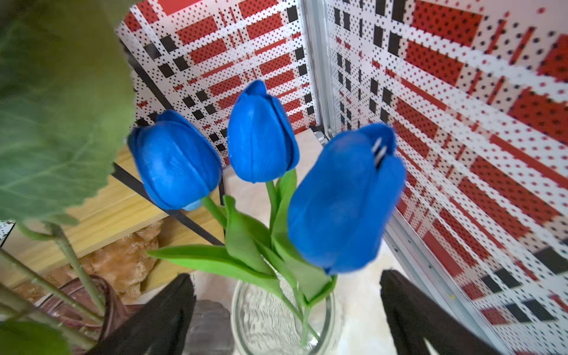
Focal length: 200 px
Prompt: As seen in the photo, which lies farther from the camera: the point at (190, 304) or the point at (323, 126)? Reply in plain English.
Response: Looks like the point at (323, 126).

Prompt: Is the point at (519, 24) nearer to the camera than the point at (403, 325), or the other way round? Reply in plain English.
Response: The point at (403, 325) is nearer.

Prompt: Does the point at (110, 120) appear closer to the camera than the point at (494, 212) in this picture?
Response: Yes.

